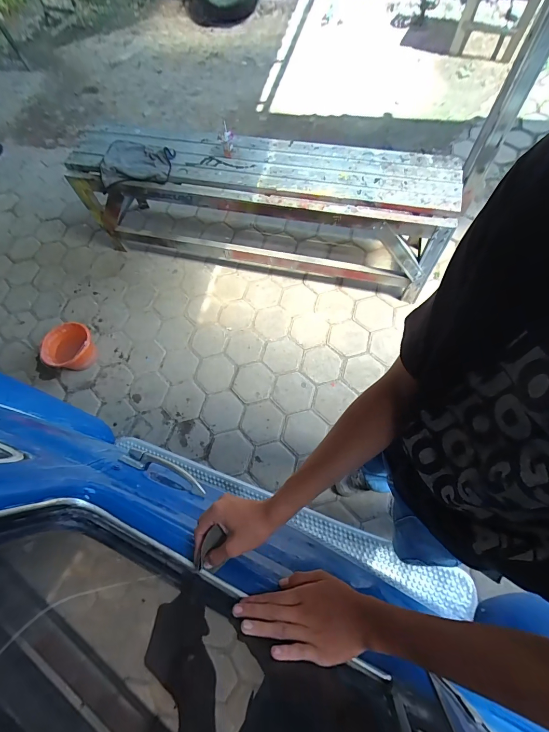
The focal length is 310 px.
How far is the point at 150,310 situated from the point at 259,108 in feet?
5.692

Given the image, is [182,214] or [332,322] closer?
[332,322]

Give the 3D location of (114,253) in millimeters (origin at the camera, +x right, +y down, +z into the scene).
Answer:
(-987, -695, 1944)

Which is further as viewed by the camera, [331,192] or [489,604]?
[331,192]

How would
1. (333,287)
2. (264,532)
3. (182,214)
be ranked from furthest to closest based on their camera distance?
1. (182,214)
2. (333,287)
3. (264,532)

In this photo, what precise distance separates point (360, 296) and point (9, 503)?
1601mm

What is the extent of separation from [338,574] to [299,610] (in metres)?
0.751

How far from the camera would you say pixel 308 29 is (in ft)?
6.594

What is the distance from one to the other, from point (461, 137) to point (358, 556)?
229.5cm

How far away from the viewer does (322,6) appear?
1.853 meters

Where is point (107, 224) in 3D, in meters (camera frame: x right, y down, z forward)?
(-0.926, -0.788, 1.745)

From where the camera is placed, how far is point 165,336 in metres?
1.704

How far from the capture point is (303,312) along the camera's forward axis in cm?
168.8

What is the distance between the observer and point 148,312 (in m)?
1.766

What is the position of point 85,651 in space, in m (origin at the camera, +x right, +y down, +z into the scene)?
(-0.922, 1.394, 1.537)

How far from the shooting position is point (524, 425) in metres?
0.257

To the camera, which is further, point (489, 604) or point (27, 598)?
point (27, 598)

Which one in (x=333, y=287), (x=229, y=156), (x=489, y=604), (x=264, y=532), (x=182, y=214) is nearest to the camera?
(x=264, y=532)

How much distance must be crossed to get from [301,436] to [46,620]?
60.15 inches

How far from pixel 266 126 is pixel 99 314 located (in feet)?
5.754

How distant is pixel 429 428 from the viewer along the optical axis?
36.6 cm

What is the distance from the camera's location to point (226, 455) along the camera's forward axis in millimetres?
1426

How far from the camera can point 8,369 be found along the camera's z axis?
5.293 feet
